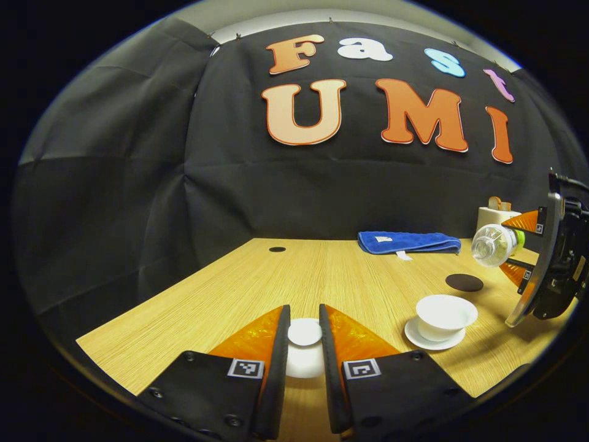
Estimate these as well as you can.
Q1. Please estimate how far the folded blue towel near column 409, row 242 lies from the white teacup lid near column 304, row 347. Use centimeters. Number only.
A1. 60.3

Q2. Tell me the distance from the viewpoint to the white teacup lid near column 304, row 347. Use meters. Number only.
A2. 0.092

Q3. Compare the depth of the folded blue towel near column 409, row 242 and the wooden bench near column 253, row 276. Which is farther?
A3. folded blue towel

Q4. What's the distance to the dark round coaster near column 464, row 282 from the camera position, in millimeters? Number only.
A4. 293

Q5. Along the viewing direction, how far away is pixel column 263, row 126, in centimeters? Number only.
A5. 64.5

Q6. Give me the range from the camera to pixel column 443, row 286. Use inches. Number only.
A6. 12.1

